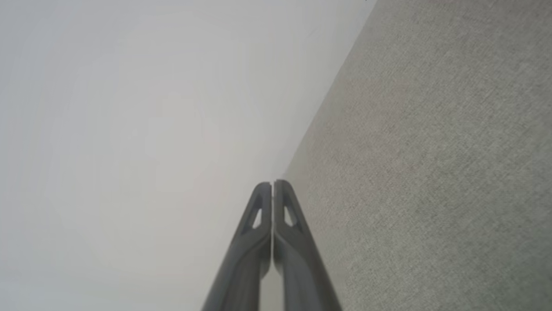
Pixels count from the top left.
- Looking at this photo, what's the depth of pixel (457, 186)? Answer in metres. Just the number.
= 0.171
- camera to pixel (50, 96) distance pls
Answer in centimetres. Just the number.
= 47.2
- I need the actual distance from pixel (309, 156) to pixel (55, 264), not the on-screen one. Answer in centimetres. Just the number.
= 66.5
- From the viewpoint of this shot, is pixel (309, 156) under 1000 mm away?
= yes
